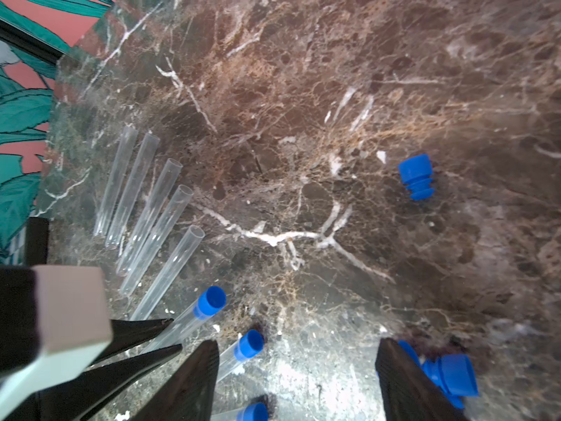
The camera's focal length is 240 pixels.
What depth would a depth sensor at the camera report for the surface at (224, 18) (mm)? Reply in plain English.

Approximately 253 millimetres.

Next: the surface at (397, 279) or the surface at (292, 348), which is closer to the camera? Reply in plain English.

The surface at (397, 279) is nearer.

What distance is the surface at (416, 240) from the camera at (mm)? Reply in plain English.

About 128 millimetres.

